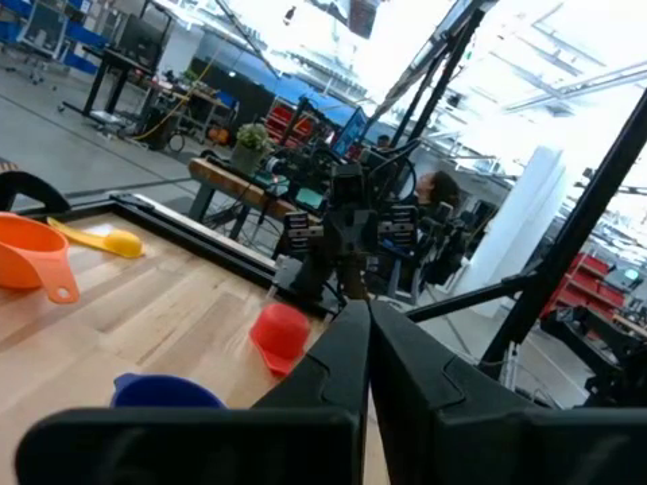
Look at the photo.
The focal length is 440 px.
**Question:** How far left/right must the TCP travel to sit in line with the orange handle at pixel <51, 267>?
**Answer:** left 27.7 centimetres

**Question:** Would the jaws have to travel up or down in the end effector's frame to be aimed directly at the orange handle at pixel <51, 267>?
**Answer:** down

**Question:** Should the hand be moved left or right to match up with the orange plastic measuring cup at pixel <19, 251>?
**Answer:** left

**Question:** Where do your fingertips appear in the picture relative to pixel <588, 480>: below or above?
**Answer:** above

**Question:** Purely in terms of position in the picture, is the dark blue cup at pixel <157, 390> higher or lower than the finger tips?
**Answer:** lower

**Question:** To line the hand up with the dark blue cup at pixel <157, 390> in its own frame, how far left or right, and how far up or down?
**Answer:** left 13.3 centimetres and down 14.3 centimetres

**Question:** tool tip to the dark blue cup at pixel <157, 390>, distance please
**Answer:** roughly 24.9 centimetres

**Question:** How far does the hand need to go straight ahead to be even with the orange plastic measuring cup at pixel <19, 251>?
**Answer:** roughly 28.0 centimetres

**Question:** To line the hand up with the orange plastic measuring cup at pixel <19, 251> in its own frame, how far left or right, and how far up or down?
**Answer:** left 30.3 centimetres and down 8.6 centimetres

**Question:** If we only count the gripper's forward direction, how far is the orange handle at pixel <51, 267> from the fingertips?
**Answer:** roughly 28.3 centimetres

